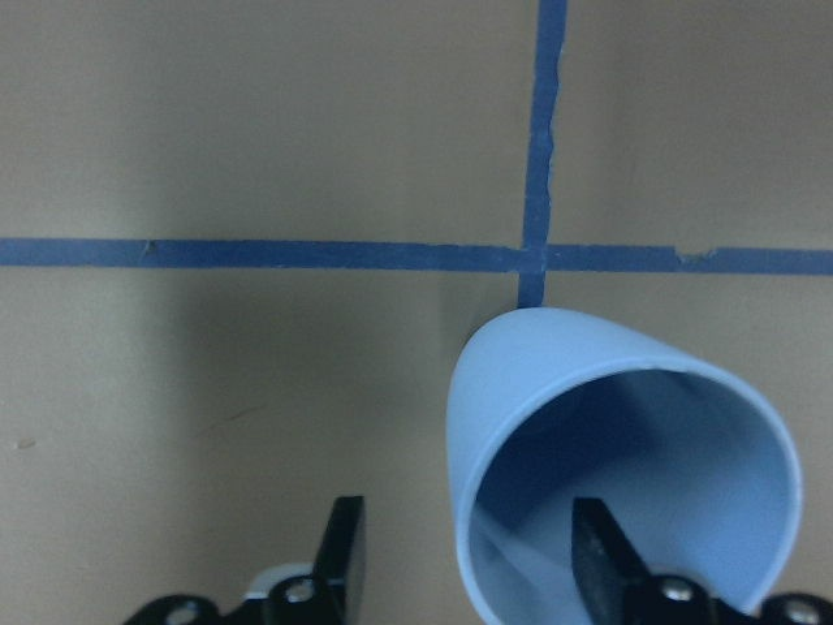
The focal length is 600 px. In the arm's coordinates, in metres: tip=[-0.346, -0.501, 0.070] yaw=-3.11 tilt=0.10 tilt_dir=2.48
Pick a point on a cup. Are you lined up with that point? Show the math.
Cup: at (570, 404)
Spot straight below the gripper: (466, 531)
Error right in the image ≈ 0.050 m
Error up in the image ≈ 0.008 m
Image right, in the arm's axes = (cos(yaw), sin(yaw)) = (cos(-3.11), sin(-3.11)) = (-1.000, -0.032)
Image up, in the arm's axes = (-sin(yaw), cos(yaw)) = (0.032, -1.000)
Move = error right × image right + error up × image up = 0.050 × (-1.000, -0.032) + 0.008 × (0.032, -1.000) = (-0.050, -0.010) m
Target = tip + move = (-0.346, -0.501) + (-0.050, -0.010) = (-0.396, -0.511) m
Length of the move = √((-0.050)² + (-0.010)²) = 0.051 m
Lined up (within 0.02 m)? 0.051 ≥ 0.02, so no
